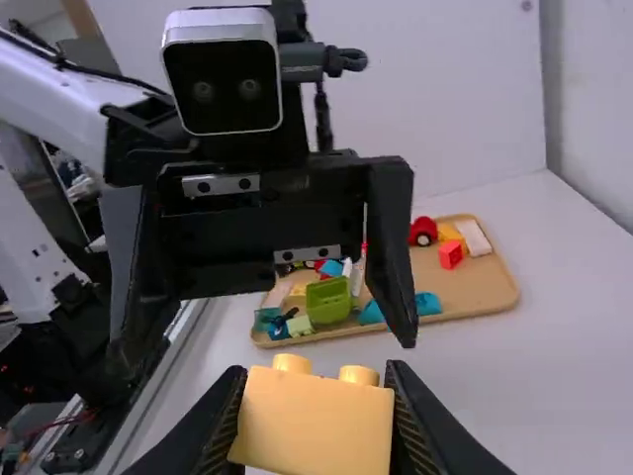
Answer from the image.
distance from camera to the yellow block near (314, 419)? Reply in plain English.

Close to 7.9 centimetres.

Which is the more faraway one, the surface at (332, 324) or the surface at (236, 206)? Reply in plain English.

The surface at (332, 324) is farther.

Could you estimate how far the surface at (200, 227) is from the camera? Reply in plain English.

Approximately 19.6 centimetres.

